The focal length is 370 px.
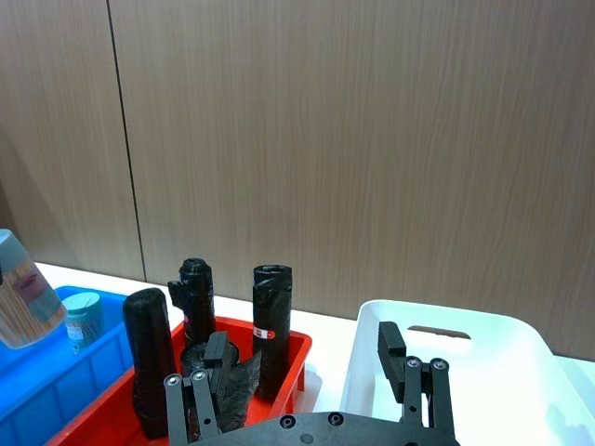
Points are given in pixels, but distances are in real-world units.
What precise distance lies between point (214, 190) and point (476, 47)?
0.443m

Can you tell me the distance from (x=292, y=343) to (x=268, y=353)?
0.139 feet

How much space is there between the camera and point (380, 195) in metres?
0.553

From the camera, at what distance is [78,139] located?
0.693 meters

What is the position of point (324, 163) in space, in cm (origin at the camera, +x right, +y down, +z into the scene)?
(4.5, -9.3, 56.4)

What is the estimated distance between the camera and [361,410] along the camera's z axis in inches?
17.12

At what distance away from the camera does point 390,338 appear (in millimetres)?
146

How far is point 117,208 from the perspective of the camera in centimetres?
71.6

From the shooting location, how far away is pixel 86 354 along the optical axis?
1.393 ft

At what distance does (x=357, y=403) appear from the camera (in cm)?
43.2

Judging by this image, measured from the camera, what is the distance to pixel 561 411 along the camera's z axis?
13.02 inches

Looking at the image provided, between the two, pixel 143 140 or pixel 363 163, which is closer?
pixel 363 163

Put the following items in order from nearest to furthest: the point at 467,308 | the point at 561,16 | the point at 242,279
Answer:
1. the point at 561,16
2. the point at 467,308
3. the point at 242,279

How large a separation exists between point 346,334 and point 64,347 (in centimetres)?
43.2

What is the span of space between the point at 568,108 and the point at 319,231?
370mm

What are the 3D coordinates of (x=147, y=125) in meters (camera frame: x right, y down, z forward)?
(-0.262, -0.172, 0.642)

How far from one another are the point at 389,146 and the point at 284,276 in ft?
0.823

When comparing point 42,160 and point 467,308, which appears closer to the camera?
point 467,308

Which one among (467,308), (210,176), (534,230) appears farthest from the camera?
(210,176)

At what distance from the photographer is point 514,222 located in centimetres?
50.5

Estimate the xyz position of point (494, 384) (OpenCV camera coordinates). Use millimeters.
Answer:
(240, 195, 439)

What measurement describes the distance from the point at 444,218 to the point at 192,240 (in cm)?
43.8
